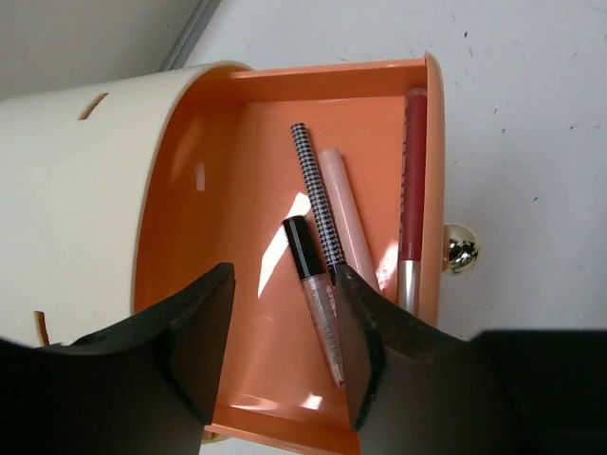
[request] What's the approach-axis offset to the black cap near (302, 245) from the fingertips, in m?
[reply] 0.034 meters
